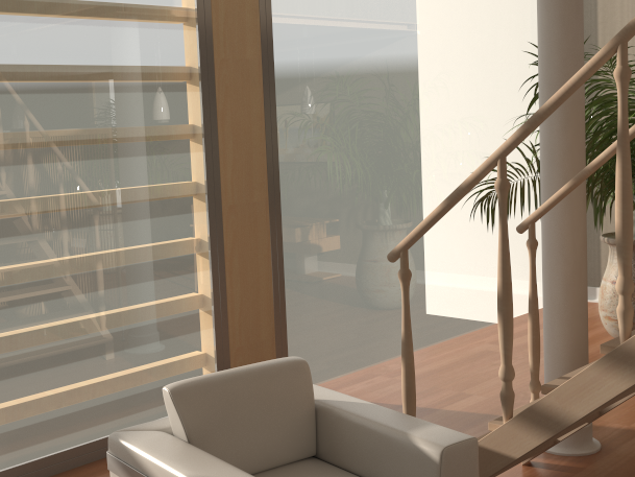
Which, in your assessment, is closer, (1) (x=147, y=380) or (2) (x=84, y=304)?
(2) (x=84, y=304)

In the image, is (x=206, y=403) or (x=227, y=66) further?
(x=227, y=66)

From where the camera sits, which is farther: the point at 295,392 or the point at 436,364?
the point at 436,364

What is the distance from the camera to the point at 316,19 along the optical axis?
218 inches

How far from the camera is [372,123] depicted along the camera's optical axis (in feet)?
19.6

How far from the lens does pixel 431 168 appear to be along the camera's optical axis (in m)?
6.48

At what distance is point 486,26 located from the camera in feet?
22.7

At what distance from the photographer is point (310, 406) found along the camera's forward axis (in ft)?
11.1

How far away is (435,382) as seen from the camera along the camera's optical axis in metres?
5.66

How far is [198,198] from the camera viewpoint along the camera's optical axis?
16.1 feet

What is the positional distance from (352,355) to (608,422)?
1689mm

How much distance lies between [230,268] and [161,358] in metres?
0.65

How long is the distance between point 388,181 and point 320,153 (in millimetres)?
689

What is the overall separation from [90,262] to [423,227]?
1.83 m

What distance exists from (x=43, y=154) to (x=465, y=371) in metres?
3.02

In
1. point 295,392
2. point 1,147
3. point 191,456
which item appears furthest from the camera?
point 1,147

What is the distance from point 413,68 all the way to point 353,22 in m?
0.67

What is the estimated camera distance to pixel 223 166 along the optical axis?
5.02m

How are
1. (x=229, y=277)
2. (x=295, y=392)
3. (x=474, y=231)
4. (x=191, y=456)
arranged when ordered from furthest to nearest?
(x=474, y=231) > (x=229, y=277) > (x=295, y=392) > (x=191, y=456)

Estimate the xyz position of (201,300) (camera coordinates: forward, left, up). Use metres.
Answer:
(4.97, 0.62, -0.33)

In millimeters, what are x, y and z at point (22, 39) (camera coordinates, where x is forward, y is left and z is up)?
(4087, 1331, 899)

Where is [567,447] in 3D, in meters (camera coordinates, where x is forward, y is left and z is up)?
(4.42, -1.17, -0.97)

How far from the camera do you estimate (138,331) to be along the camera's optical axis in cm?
466
